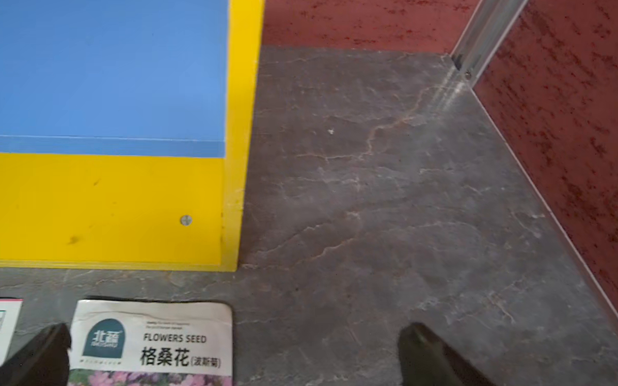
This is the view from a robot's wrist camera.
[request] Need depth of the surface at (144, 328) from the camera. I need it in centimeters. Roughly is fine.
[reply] Roughly 23 cm from the viewpoint.
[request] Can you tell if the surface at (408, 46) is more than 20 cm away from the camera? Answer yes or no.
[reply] Yes.
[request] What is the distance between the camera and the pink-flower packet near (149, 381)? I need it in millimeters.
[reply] About 219 mm.
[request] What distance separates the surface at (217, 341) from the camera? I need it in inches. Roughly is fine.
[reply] Estimated at 10 in.
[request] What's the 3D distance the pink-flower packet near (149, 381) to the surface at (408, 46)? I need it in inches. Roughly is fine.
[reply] approx 20 in
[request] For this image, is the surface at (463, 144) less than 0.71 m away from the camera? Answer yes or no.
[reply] Yes.
